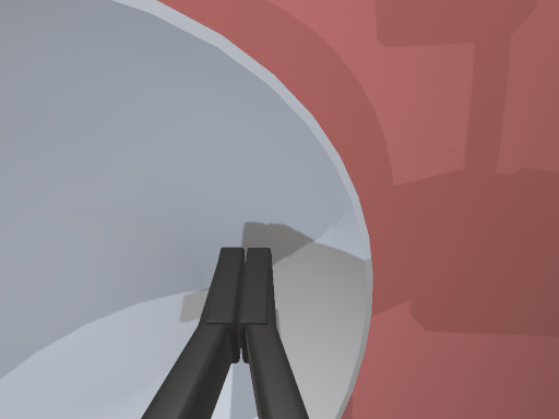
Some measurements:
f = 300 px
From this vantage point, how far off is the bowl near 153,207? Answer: The depth is 10.4 centimeters.
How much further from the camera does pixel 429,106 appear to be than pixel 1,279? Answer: Close to 7.8 centimeters.
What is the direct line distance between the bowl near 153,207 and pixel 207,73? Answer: Just about 5.0 centimeters.
